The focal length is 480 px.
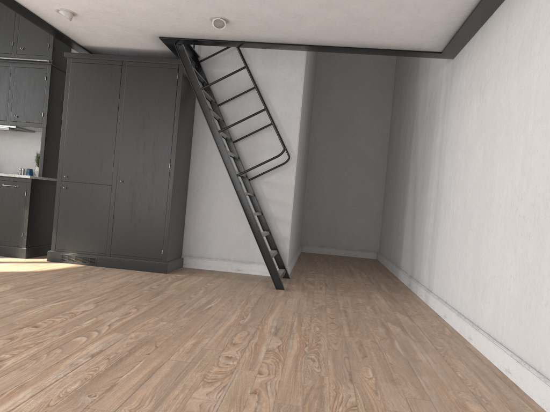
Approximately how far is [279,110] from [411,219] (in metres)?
2.19

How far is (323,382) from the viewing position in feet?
7.76

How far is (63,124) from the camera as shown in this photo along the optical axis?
17.7 feet

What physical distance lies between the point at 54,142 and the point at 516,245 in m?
5.21

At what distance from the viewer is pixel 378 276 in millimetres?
6600

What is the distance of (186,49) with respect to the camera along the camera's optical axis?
5430 mm

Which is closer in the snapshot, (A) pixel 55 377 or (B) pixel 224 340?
(A) pixel 55 377

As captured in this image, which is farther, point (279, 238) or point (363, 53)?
point (279, 238)

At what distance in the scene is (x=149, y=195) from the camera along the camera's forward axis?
5.29 m

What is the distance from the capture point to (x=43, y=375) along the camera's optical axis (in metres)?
2.15

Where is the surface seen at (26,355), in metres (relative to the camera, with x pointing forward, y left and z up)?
(2.38, 1.24, -0.73)

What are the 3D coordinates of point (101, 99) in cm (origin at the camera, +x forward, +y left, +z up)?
(534, 195, 124)

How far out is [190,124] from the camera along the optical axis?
572 centimetres

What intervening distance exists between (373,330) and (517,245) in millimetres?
1216

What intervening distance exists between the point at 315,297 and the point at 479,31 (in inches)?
108

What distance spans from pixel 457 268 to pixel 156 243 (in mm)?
3125

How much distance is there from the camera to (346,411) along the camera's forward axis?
2041 millimetres

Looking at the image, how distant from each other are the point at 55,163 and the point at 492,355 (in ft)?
17.1

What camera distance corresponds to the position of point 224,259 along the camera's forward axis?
5.82m

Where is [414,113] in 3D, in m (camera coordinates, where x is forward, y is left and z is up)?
(6.62, -1.94, 1.34)

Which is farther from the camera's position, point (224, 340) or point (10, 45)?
point (10, 45)

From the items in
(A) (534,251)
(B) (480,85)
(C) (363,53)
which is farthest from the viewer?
(C) (363,53)

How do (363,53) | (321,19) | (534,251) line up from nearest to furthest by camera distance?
(534,251)
(321,19)
(363,53)
